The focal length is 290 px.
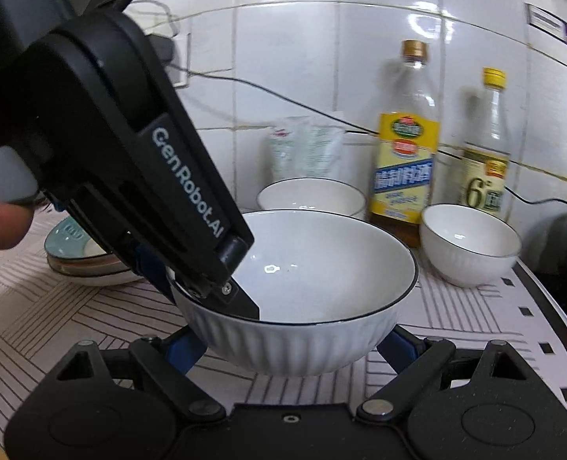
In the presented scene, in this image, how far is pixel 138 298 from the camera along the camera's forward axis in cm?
23.7

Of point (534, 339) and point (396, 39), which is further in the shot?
point (396, 39)

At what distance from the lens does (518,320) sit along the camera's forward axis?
0.198 metres

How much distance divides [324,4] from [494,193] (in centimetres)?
31.9

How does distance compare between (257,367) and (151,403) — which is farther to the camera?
(257,367)

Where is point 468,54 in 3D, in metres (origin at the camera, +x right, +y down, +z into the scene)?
(0.243, -0.243, 0.289)

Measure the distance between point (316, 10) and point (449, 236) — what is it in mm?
335

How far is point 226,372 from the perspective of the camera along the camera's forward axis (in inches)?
6.61

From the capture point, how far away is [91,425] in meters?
0.040

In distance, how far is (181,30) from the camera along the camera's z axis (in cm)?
35.9

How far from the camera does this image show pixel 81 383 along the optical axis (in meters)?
0.054

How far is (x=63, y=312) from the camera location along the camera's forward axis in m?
0.210

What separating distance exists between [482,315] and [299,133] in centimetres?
29.0

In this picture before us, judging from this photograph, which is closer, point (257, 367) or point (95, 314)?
point (257, 367)

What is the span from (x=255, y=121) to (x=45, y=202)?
0.543 meters

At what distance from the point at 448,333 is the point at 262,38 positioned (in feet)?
1.332

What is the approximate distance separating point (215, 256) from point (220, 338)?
2.9cm

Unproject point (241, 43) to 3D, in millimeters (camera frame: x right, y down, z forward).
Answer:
(-60, -263, 354)

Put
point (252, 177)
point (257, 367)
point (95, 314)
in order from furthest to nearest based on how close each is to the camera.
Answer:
point (252, 177)
point (95, 314)
point (257, 367)

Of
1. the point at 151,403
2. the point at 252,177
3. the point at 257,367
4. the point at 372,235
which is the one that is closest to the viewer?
the point at 151,403

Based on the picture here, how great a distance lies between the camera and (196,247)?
3.02 inches

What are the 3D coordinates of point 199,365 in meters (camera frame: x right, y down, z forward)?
(-0.055, 0.086, 0.171)

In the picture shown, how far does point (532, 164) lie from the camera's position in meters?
0.316
